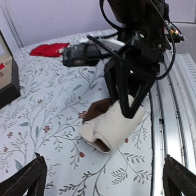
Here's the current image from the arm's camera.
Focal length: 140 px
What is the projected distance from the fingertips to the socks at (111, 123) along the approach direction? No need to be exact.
3 inches or so.
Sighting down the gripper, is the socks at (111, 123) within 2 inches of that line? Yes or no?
yes
